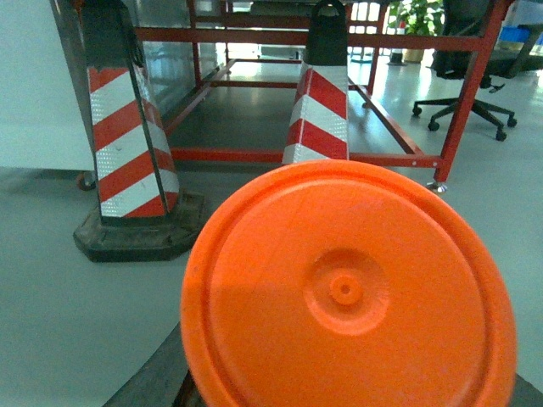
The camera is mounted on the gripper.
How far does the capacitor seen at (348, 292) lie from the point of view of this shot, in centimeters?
7.0 cm
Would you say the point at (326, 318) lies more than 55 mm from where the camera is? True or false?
True
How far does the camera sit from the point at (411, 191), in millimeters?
66 mm
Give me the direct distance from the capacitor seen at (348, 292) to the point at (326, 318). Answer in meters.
0.007 m
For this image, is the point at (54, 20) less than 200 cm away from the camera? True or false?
True
